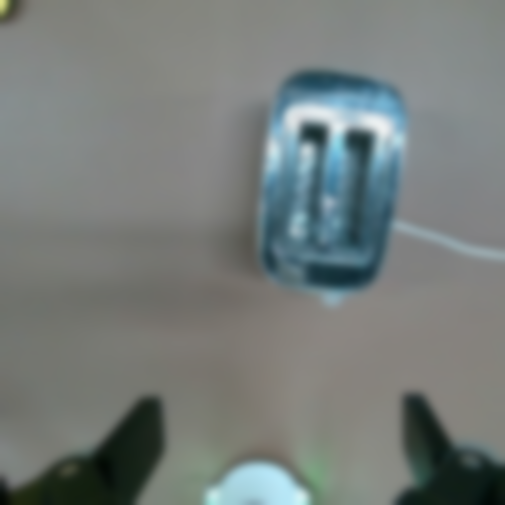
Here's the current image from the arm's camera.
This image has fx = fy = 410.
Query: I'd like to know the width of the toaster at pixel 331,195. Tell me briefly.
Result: Looks like 15.6 cm.
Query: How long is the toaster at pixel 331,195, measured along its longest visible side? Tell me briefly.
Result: It measures roughly 24.7 cm.
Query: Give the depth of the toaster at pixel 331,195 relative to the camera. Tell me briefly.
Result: Roughly 46.1 cm from the viewpoint.
